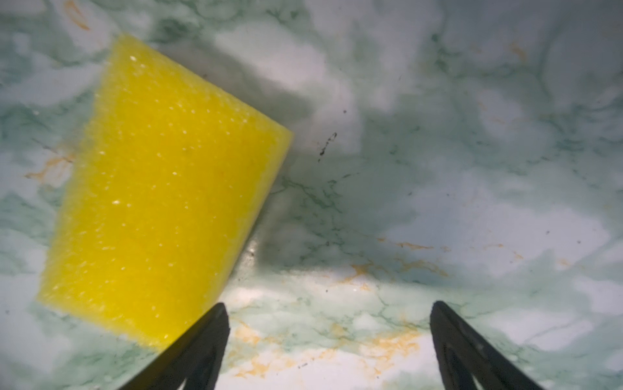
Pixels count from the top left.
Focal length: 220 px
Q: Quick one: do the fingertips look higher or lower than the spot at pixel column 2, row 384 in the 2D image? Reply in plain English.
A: In the 2D image, the fingertips appear higher than the spot at pixel column 2, row 384.
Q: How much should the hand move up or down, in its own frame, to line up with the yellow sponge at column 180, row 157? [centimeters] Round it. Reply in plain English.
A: The TCP, moving up or down in the end effector's frame to center on the yellow sponge at column 180, row 157, needs to go 6 centimeters up.
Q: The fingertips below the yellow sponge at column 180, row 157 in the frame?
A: Yes.
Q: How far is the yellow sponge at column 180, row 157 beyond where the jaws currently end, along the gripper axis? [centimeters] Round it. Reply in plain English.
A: The along-axis distance from the fingertips to the yellow sponge at column 180, row 157 works out to 2 centimeters.
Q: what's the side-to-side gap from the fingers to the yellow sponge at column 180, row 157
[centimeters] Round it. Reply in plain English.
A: The side offset from the fingertips to the yellow sponge at column 180, row 157 works out to 6 centimeters left.
